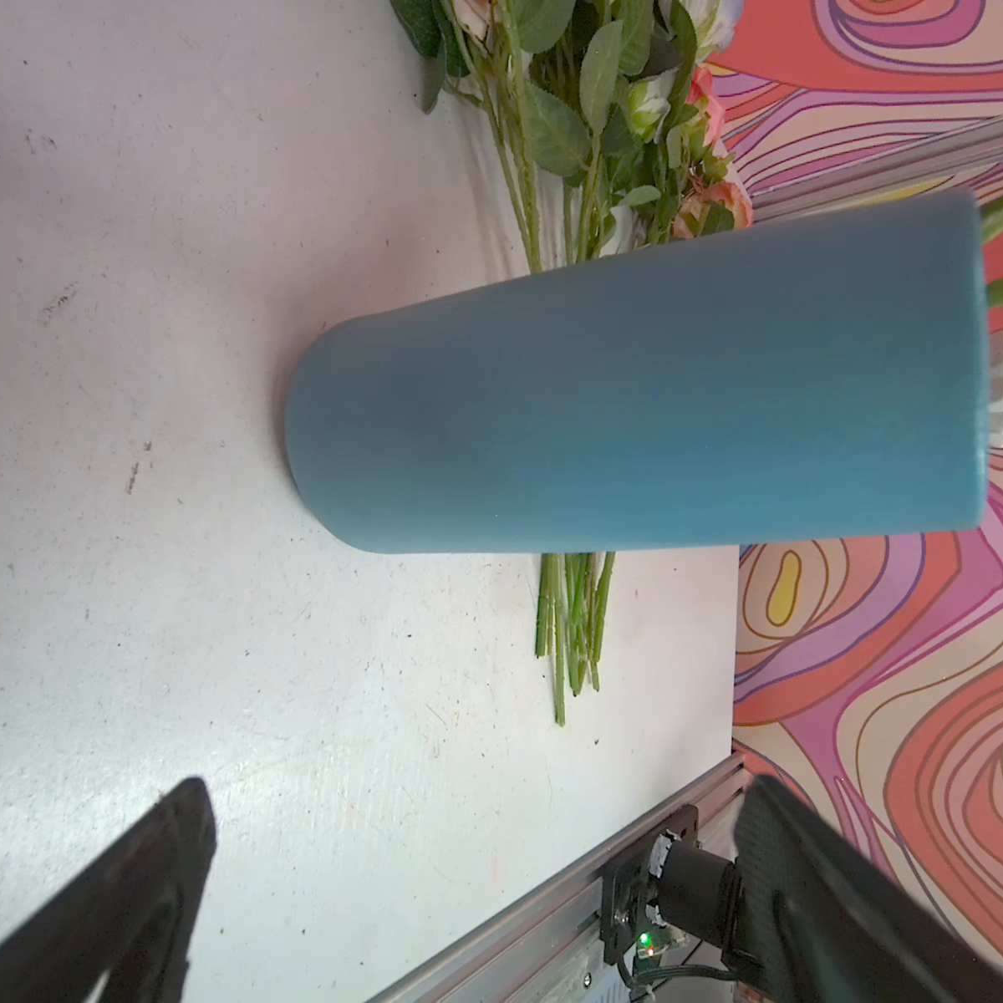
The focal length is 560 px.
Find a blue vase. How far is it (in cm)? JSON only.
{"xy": [735, 388], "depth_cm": 12.5}
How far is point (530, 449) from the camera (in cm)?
15.8
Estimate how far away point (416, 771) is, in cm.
28.7
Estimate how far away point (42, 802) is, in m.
0.17
